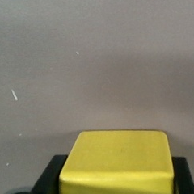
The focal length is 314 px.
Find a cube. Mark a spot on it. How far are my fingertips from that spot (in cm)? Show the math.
Where the fingertips would meet: pixel (122, 174), depth ~ 16.4 cm
Cube: pixel (116, 184), depth ~ 13.0 cm
Ahead = object depth - fingertip depth = 13.0 - 16.4 = -3.4 cm
Right of the fingertips ~ 0.0 cm
Down from the fingertips ~ -0.8 cm
Straight-line distance = sqrt(ahead**2 + right**2 + down**2) = sqrt((-3.4)**2 + 0.0**2 + (-0.8)**2) = 3.5 cm
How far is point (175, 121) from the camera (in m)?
0.178
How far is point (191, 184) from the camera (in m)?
0.128
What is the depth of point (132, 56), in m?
0.172
